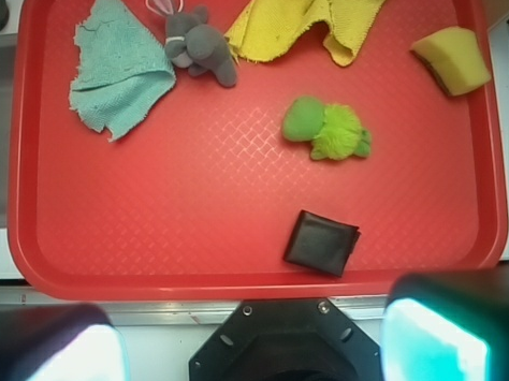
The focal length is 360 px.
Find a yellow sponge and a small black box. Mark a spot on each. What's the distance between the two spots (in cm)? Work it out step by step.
Yellow sponge: pixel (450, 58), depth ≈ 27.7 cm
Small black box: pixel (321, 244), depth ≈ 27.1 cm
Difference across the image ≈ 18.3 cm
Depth difference = 27.7 - 27.1 = 0.6 cm
Total distance = √(difference across the image² + depth difference²) = √(18.3² + 0.6²) = 18.3 cm
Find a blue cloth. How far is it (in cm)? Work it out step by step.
Position in the image: (117, 67)
Opposite edges: (70, 105), (149, 31)
Apparent size = √((149 - 70)² + (105 - 31)²) = 108 px
True size ≈ 9.4 cm
Distance = focal length × true size / apparent size = 360 × 9.4 / 108 = 31.3 cm
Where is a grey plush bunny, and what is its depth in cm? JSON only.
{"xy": [198, 43], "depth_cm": 26.3}
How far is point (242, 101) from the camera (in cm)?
29.9
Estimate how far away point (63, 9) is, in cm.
31.4
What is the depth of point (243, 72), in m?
0.301
